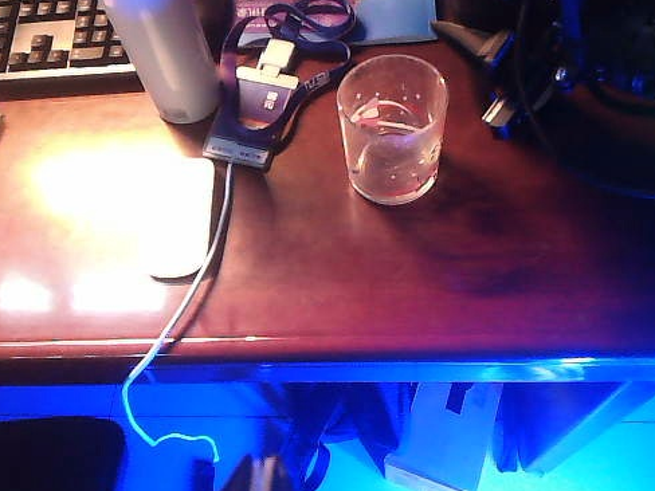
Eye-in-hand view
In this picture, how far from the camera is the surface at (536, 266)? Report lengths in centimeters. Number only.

45.7

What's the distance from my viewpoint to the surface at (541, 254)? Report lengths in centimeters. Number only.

46.2

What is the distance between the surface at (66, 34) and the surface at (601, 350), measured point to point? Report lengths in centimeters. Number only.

54.8

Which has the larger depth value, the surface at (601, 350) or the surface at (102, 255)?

surface at (102, 255)

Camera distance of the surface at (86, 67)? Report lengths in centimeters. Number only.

57.3

